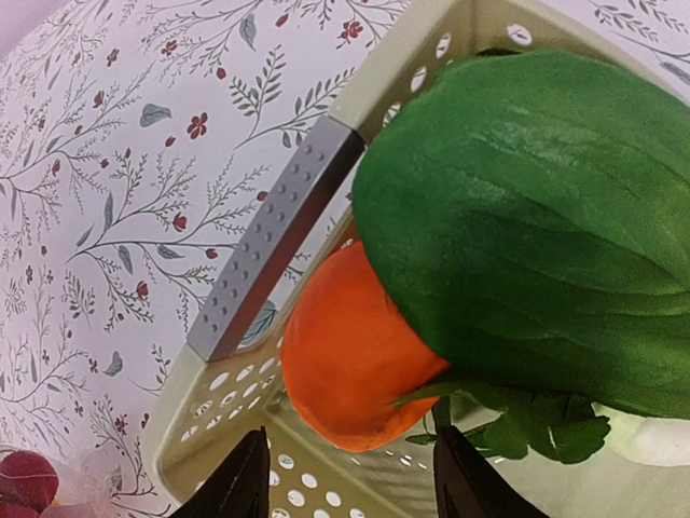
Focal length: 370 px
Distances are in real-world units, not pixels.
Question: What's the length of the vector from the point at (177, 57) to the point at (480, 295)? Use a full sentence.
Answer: The actual distance between the point at (177, 57) and the point at (480, 295) is close to 250 millimetres.

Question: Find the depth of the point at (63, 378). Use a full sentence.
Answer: The image puts the point at (63, 378) at a depth of 239 millimetres.

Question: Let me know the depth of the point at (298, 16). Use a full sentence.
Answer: Looking through the camera, the point at (298, 16) is about 190 millimetres away.

